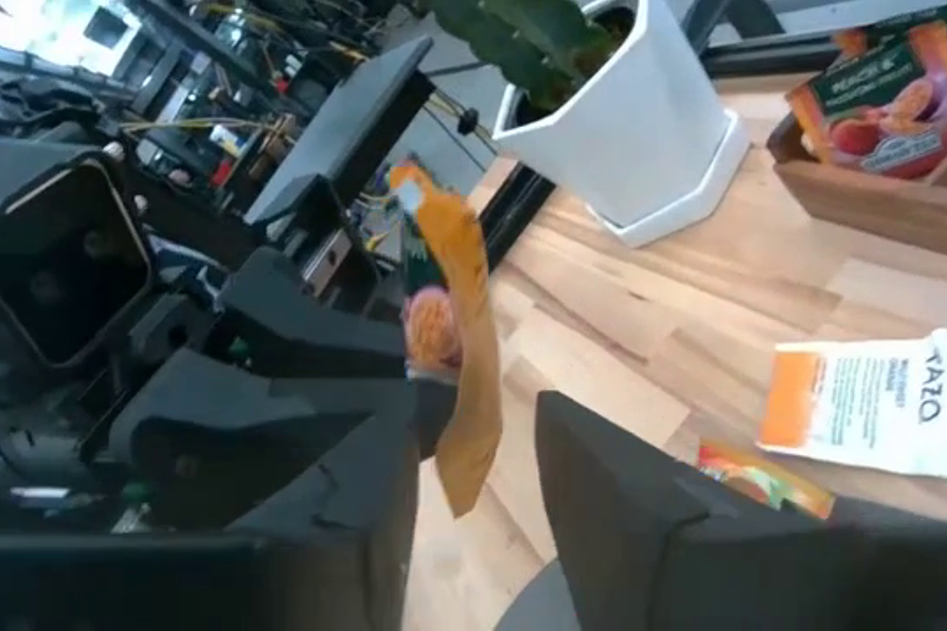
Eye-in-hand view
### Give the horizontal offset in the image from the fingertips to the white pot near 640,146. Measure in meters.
0.133 right

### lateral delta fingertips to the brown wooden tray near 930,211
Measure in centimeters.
21.7 right

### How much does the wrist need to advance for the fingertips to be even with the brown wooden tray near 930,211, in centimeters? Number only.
16.1

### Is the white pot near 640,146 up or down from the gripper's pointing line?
up

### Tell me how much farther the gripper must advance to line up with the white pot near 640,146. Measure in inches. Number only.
12.0

